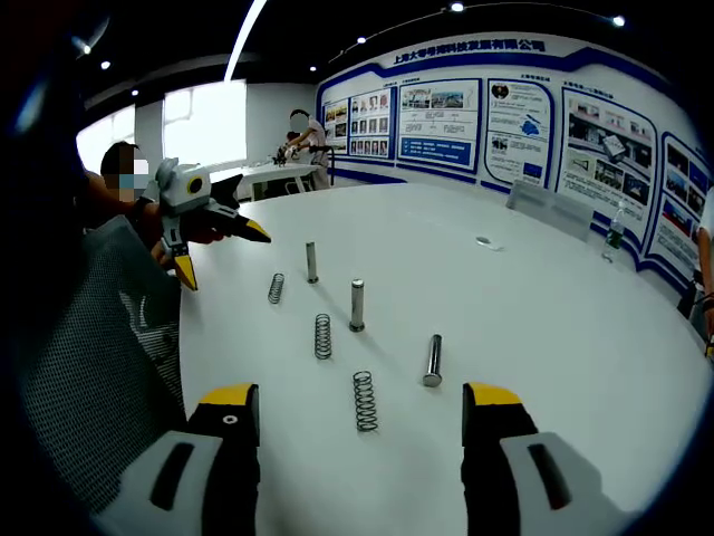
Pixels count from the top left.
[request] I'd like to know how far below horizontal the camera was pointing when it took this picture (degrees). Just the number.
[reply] 29
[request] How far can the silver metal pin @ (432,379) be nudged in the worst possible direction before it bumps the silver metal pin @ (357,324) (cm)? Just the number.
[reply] 7.2
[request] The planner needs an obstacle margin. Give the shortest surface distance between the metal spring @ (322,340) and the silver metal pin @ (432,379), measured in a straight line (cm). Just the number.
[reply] 9.0
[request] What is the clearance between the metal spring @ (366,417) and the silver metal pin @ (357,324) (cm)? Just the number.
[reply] 5.4
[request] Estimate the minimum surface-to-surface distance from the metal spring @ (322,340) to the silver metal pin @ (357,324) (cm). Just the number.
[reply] 2.1
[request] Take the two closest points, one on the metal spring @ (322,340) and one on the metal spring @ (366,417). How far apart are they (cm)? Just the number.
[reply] 3.4
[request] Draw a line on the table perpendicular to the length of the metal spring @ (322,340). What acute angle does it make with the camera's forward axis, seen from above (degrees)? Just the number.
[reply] 83
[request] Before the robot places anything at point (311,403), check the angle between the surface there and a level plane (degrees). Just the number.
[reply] 0
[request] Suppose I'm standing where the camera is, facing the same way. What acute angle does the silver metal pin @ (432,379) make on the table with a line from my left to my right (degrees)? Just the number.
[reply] 76
